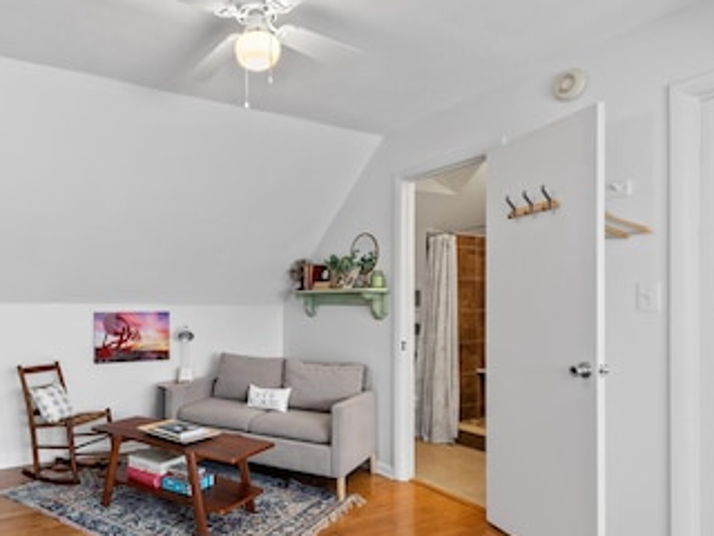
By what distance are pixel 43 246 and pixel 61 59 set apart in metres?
1.51

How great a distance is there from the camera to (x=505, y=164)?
3.35 m

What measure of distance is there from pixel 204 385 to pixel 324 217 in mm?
1738

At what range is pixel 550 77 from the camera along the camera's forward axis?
330 centimetres

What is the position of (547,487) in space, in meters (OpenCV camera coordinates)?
(0.90, 1.08, 2.99)

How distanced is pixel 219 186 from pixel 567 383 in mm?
2626

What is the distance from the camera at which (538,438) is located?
3.06 meters

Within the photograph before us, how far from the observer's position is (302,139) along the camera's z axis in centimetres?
421

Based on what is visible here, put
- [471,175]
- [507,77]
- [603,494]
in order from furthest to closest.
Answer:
[471,175] → [507,77] → [603,494]

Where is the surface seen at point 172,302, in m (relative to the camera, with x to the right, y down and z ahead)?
(-1.63, 0.31, 4.90)

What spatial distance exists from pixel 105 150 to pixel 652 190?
299 cm

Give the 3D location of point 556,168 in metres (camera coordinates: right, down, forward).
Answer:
(0.91, -0.46, 2.98)

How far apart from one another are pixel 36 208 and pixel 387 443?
2.96 m

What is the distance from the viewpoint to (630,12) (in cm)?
283

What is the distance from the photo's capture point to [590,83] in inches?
123

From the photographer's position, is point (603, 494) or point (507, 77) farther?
point (507, 77)

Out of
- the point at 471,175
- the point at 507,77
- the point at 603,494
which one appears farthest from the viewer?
the point at 471,175

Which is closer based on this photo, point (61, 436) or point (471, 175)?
point (61, 436)

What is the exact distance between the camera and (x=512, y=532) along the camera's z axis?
3229 mm

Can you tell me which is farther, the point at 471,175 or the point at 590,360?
the point at 471,175

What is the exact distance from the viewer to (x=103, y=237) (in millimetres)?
4038

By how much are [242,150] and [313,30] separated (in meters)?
1.43

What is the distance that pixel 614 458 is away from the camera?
2.92 meters
